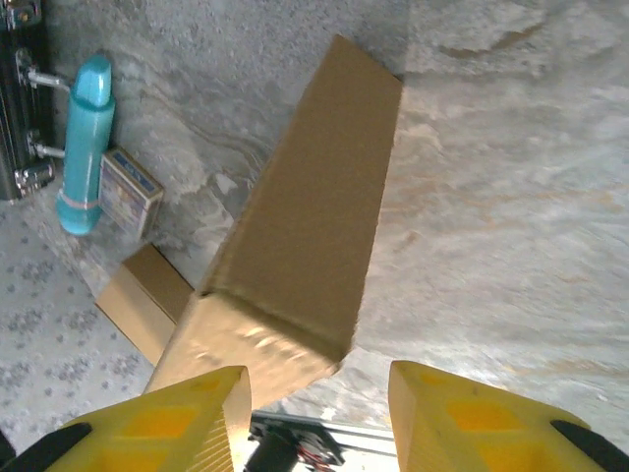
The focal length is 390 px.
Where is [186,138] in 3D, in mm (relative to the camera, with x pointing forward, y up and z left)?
(295, 76, 100)

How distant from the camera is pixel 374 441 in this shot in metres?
0.42

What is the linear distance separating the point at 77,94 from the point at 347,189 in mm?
265

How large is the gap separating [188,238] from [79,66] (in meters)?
0.17

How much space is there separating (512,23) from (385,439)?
397 mm

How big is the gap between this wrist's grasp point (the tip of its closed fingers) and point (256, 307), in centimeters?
2.4

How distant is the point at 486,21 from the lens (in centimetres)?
15.3

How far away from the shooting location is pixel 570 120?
158 mm

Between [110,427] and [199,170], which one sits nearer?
[110,427]

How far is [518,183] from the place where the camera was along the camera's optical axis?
18.4 centimetres

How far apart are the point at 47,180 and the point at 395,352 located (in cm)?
42.9

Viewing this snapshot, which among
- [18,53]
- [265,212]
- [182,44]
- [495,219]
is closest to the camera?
[265,212]

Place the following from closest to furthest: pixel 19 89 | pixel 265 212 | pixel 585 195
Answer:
pixel 265 212
pixel 585 195
pixel 19 89

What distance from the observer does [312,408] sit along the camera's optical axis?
463 millimetres

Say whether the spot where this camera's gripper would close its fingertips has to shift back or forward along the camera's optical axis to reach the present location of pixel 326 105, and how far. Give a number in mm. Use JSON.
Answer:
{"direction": "forward", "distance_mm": 56}

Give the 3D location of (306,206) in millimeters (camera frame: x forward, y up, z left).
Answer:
(120, 9, 3)

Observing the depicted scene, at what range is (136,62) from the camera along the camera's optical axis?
0.905 feet

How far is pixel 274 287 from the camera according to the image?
102 mm

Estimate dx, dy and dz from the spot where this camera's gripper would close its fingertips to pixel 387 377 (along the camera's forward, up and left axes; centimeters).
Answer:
(24.4, -8.9, -6.2)

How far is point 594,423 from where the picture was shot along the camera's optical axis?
0.802 ft

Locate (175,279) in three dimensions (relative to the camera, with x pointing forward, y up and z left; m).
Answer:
(0.432, -0.049, 0.158)

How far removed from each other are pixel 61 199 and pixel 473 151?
39.6cm

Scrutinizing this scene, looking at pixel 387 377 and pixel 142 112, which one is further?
pixel 387 377

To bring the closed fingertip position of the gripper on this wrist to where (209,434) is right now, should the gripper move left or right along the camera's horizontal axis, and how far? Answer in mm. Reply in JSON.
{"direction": "left", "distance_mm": 19}

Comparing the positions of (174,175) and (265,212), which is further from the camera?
(174,175)

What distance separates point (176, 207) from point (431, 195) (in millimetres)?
246

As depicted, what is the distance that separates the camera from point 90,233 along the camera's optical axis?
1.695 ft
